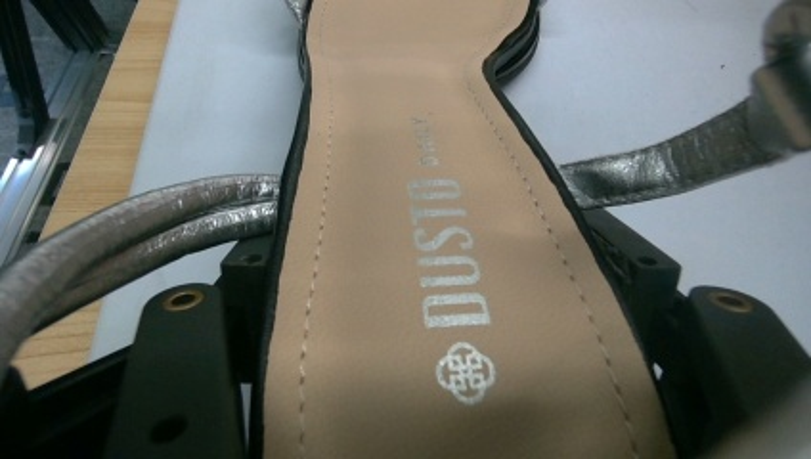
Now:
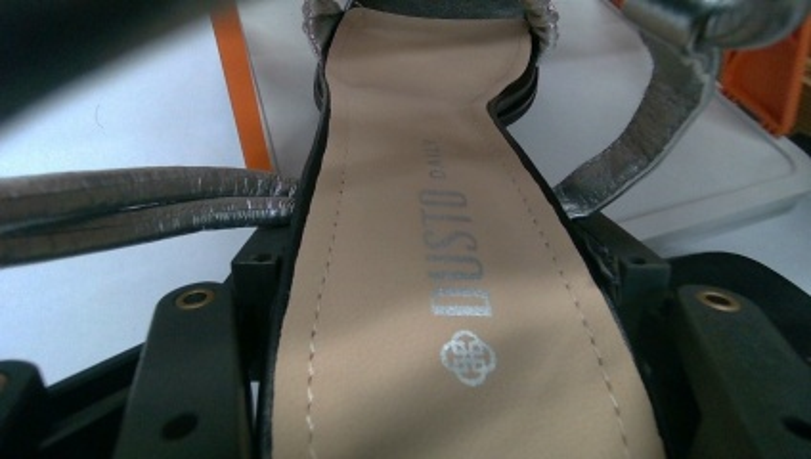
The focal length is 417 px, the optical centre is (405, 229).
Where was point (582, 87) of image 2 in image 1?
out of view
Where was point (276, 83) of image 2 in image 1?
out of view
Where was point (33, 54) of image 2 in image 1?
out of view
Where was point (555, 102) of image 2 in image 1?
out of view
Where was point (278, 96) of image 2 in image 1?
out of view
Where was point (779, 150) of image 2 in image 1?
out of view
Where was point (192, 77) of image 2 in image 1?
out of view
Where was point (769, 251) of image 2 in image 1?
out of view
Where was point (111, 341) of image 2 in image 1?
out of view
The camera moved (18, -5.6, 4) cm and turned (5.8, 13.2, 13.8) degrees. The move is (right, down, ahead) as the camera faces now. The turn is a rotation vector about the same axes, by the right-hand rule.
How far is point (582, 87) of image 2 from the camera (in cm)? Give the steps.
Match in image 1: out of view, so can't triangulate
Depth by eye ≈ 20.9 cm
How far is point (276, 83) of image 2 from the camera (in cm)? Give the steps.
Match in image 1: out of view, so can't triangulate
Depth by eye ≈ 18.5 cm
